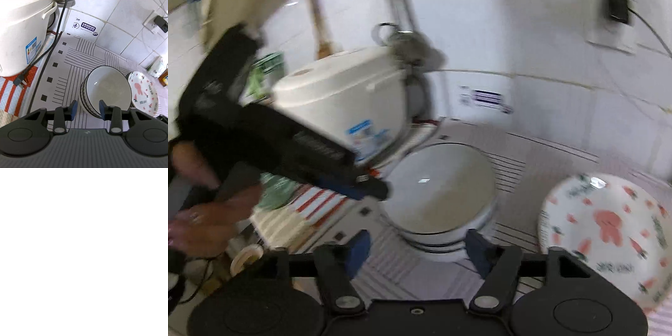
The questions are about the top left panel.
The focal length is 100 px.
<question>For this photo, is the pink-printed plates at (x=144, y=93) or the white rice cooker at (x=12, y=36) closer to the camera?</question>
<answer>the white rice cooker</answer>
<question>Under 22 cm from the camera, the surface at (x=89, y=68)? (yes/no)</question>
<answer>no</answer>
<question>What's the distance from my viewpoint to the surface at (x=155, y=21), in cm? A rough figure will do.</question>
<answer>22 cm</answer>
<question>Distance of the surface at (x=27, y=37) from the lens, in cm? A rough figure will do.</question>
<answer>16 cm</answer>
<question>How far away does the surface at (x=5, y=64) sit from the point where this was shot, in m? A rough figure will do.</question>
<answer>0.15 m</answer>
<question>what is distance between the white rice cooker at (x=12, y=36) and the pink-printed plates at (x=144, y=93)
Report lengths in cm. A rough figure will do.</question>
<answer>45 cm</answer>
